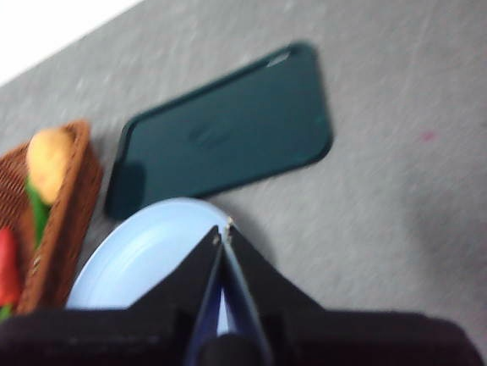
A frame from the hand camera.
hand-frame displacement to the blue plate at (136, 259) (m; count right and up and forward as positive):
(-0.085, -0.152, 0.210)
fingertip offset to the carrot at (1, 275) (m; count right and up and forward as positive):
(-0.249, -0.202, 0.250)
